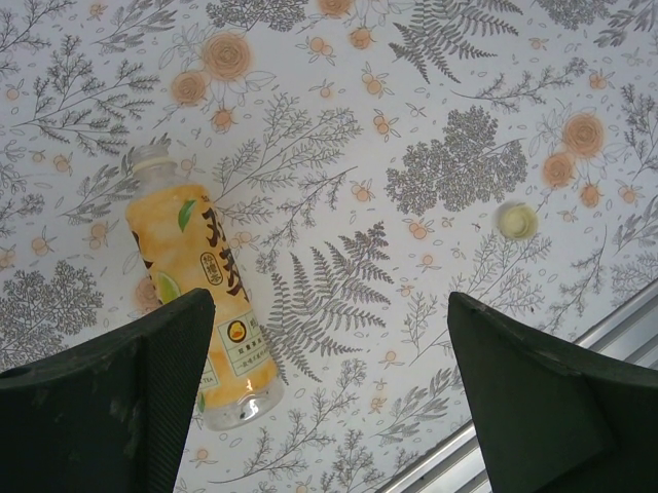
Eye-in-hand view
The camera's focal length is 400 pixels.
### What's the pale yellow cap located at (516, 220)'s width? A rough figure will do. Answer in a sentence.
The span of the pale yellow cap located at (516, 220) from edge to edge is 4cm.

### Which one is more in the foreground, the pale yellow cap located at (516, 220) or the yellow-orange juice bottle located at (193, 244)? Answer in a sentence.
Of the pale yellow cap located at (516, 220) and the yellow-orange juice bottle located at (193, 244), nearest the camera position is the yellow-orange juice bottle.

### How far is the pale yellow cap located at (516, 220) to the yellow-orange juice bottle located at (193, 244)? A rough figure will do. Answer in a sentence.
The pale yellow cap located at (516, 220) and the yellow-orange juice bottle located at (193, 244) sit about 28cm from each other.

